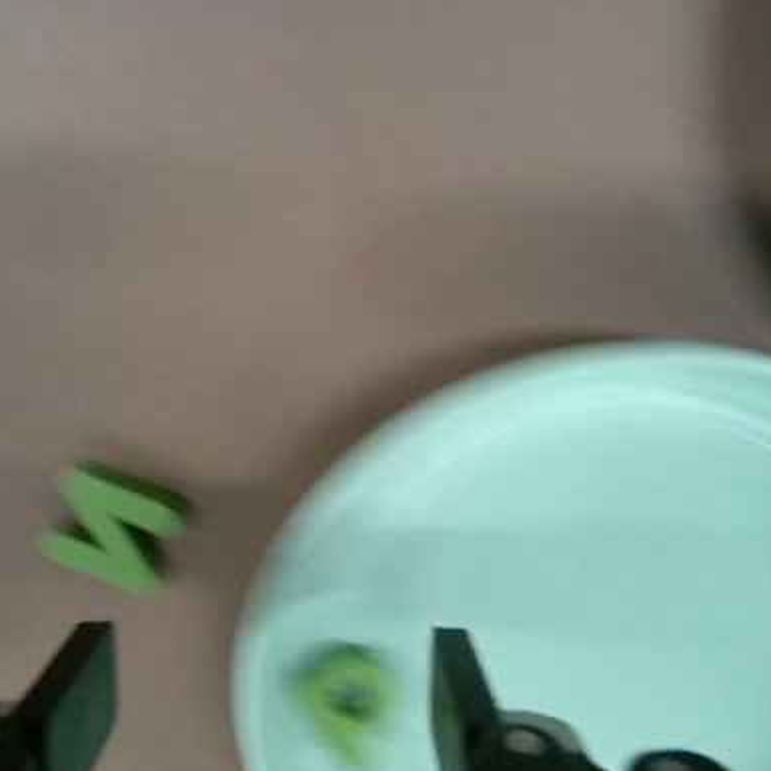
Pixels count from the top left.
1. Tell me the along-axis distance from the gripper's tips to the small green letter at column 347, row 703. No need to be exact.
~6 centimetres
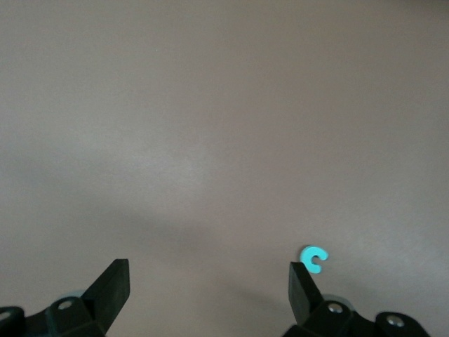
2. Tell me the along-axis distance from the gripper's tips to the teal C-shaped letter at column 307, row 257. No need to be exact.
~10 centimetres
